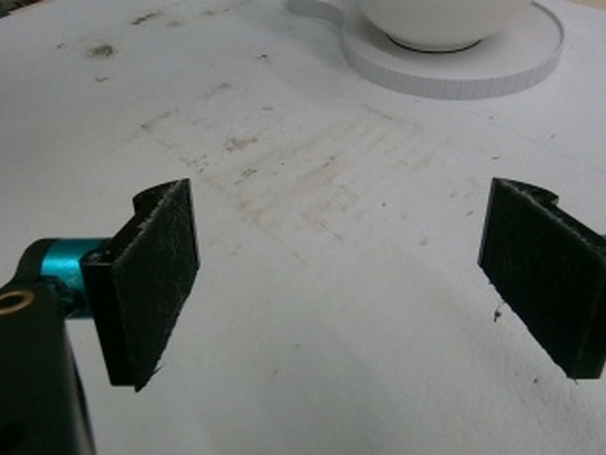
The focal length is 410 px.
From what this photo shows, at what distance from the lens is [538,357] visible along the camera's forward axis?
0.525 feet

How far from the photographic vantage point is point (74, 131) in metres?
0.295

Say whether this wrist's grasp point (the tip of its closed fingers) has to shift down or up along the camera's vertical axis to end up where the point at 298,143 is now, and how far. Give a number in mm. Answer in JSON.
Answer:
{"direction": "up", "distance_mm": 60}

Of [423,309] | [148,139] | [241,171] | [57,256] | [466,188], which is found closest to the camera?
[57,256]

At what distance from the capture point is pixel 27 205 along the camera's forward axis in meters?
0.247

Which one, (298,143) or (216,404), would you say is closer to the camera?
(216,404)

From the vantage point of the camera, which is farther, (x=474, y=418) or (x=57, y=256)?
(x=474, y=418)

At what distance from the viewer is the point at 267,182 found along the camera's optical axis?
241mm

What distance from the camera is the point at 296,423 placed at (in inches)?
6.02

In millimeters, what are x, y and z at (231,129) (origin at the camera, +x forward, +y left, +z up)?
(279, 48, 66)

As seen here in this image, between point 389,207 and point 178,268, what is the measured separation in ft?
0.470

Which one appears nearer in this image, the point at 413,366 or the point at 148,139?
the point at 413,366

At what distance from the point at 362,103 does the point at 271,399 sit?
205 mm

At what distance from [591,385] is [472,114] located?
17.7 centimetres

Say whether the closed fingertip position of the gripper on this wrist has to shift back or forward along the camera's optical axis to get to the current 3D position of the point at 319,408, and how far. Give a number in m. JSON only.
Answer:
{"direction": "forward", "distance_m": 0.043}

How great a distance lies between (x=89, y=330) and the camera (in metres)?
0.187

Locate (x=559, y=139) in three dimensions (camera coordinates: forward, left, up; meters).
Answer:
(0.244, -0.154, 0.053)

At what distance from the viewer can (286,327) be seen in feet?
0.589

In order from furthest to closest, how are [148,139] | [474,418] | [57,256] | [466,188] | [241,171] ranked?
1. [148,139]
2. [241,171]
3. [466,188]
4. [474,418]
5. [57,256]

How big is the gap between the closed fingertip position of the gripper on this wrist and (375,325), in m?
0.076

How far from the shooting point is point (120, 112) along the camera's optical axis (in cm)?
30.6

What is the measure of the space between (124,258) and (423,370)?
128mm

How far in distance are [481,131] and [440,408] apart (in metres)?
0.175

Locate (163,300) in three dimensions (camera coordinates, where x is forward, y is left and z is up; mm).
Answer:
(91, 31, -16)

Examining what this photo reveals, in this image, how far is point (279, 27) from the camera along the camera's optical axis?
14.90 inches

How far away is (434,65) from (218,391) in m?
0.251

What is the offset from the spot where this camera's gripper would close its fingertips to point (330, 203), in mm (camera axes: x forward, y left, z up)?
(113, -5, 19)
